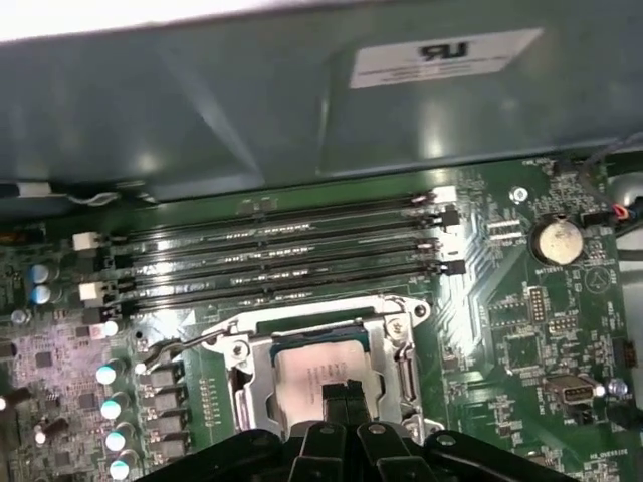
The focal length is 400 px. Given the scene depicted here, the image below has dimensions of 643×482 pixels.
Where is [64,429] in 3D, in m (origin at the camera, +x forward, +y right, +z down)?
(0.174, -0.112, 0.081)

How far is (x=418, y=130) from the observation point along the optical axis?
11.5 centimetres

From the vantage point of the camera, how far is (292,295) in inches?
6.97

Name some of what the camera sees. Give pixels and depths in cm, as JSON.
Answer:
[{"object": "cpu", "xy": [313, 365], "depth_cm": 17.0}, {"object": "round coin battery", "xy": [560, 240], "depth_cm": 17.6}, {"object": "green motherboard", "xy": [502, 342], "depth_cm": 18.1}]

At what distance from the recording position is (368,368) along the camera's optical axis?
0.173m

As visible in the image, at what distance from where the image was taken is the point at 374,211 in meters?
0.176

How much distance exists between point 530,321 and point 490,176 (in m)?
0.069

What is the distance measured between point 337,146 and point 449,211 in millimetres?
66

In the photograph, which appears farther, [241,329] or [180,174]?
[241,329]

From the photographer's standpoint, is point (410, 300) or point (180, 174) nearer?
point (180, 174)

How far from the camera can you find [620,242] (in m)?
0.199

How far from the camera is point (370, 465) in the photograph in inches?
3.67

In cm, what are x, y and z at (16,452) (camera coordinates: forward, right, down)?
(17.4, -13.3, 9.1)

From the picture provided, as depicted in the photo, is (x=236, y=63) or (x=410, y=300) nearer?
(x=236, y=63)

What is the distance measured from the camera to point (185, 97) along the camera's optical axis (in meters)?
0.073

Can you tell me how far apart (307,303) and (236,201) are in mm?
55

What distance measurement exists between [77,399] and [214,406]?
61mm

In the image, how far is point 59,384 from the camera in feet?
0.575
